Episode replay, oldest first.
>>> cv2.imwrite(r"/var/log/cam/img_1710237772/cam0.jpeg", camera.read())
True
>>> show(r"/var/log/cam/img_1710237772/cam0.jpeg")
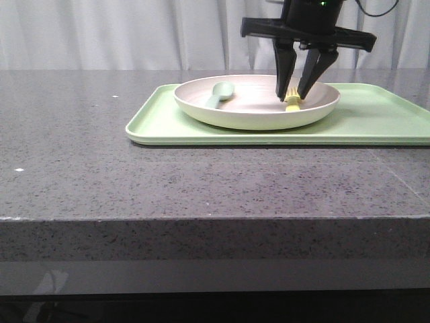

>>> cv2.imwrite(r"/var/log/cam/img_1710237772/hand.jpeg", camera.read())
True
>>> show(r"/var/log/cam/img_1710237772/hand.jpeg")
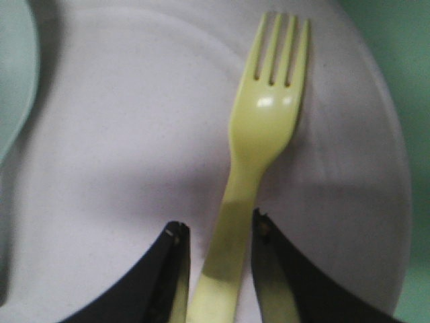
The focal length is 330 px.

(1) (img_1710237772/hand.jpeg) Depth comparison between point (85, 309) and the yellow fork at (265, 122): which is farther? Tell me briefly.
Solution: I'd go with the yellow fork at (265, 122).
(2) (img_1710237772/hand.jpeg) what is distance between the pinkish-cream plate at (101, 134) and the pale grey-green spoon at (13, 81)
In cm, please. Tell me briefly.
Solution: I'd say 3.9 cm.
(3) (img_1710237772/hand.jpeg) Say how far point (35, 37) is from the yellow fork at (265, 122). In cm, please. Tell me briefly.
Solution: About 9.6 cm.
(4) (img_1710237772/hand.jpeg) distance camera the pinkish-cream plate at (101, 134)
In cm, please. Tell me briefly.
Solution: Maybe 14.6 cm.
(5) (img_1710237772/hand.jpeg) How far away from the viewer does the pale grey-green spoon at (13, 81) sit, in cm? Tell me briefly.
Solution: The pale grey-green spoon at (13, 81) sits about 13.4 cm away.
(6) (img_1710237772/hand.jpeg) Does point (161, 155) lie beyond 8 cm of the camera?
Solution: yes
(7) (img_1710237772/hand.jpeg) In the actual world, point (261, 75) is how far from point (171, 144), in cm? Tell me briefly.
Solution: I get 4.8 cm.
